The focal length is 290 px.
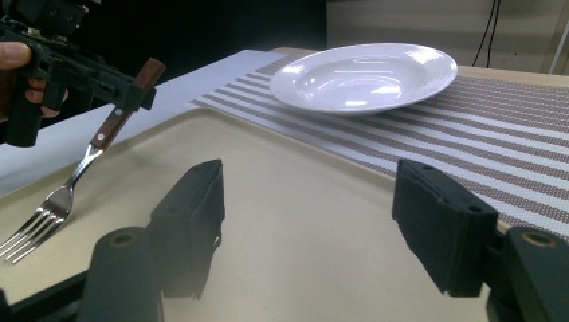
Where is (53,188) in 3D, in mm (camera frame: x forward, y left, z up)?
(296, 236, -29)

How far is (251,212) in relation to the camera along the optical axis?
8.90 inches

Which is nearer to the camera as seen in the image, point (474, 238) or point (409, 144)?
point (474, 238)

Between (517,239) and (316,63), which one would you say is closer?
(517,239)

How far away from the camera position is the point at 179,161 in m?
0.304

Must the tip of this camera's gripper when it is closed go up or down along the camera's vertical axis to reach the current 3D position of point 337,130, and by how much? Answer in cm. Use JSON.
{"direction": "up", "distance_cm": 3.8}

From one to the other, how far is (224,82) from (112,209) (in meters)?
0.298

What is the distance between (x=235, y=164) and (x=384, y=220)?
0.148 m

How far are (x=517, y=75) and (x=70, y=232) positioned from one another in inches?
21.31

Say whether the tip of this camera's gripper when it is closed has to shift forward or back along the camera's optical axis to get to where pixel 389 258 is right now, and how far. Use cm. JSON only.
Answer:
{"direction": "forward", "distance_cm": 6.1}

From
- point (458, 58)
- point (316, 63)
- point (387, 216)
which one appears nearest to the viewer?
point (387, 216)

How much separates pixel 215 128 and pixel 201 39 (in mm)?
642

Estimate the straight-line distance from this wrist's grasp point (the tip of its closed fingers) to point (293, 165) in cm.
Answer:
15.3

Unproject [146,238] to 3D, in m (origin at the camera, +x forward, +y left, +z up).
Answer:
(0.063, 0.030, -0.017)

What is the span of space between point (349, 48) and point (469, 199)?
0.399 meters

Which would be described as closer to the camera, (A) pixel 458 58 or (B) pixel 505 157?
(B) pixel 505 157

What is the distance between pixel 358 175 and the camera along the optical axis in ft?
0.763

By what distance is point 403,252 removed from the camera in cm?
17.5

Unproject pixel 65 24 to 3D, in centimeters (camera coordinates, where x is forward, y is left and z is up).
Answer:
(28.1, 21.2, 13.2)

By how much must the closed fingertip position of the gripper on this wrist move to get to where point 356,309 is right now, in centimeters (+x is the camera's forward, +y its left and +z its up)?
(4.1, -2.9, -7.2)

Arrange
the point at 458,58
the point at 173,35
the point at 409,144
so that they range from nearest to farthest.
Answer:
the point at 409,144
the point at 173,35
the point at 458,58

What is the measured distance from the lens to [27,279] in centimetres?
20.8

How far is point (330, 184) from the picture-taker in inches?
9.29

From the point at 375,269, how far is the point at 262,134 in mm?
184

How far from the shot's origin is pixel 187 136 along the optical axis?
0.348m

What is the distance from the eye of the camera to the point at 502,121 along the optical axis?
274 millimetres

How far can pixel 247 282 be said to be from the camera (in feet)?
0.581
